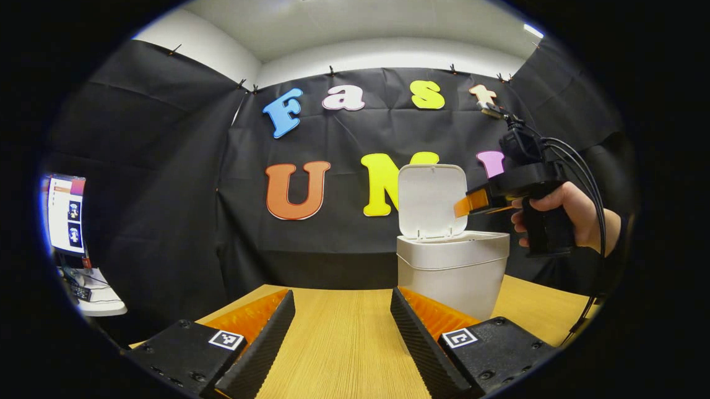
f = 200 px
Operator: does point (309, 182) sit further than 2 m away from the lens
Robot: no
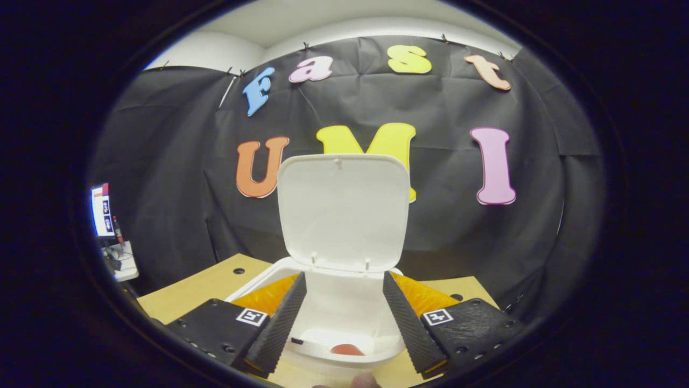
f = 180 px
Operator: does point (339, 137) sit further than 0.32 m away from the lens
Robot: yes
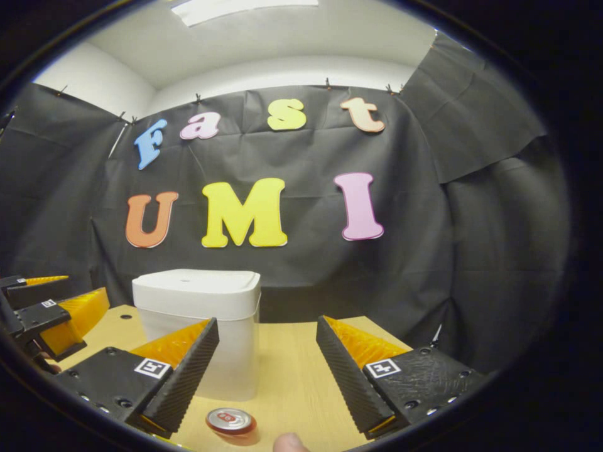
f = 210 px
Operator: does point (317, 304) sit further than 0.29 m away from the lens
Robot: yes
